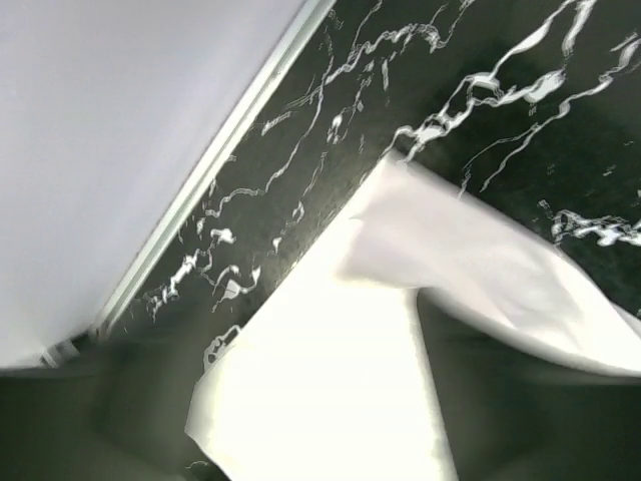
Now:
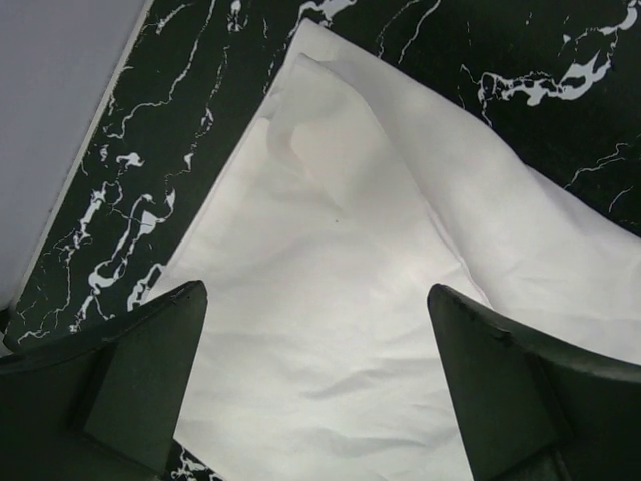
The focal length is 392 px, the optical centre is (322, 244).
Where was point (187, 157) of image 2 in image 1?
[276, 241]
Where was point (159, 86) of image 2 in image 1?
[258, 178]
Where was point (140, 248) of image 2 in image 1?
[222, 309]
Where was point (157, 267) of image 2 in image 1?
[235, 328]
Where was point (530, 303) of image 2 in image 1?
hidden
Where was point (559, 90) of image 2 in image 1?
[630, 236]
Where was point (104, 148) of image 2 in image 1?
[201, 221]
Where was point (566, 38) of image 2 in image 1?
[639, 193]
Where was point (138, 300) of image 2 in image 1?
[214, 353]
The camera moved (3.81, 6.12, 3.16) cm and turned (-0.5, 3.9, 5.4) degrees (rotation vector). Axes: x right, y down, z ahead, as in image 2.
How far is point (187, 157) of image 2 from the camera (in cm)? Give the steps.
Match in image 1: (276, 241)
Lens distortion: small
Corrected for the turn = (276, 241) rotated by (0.5, -3.9, -5.4) degrees = (248, 243)
Shift in y = 243 - 157 = 86 px
Pixels from centre = 243 - 244 = -1 px
Depth = (focal length * move down - pixels from centre * move ahead) / shift = (392 * 6.12 - (-1) * 3.16) / 86 = (2399.04 - (-3.16)) / 86 = 2402.2 / 86 = 27.9 cm
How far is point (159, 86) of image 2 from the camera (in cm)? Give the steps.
Match in image 1: (258, 178)
Lens distortion: small
Corrected for the turn = (258, 178) rotated by (0.5, -3.9, -5.4) degrees = (224, 181)
Shift in y = 181 - 86 = 95 px
Pixels from centre = 181 - 244 = -63 px
Depth = (focal length * move down - pixels from centre * move ahead) / shift = (392 * 6.12 - (-63) * 3.16) / 95 = (2399.04 - (-199.08)) / 95 = 2598.12 / 95 = 27.3 cm
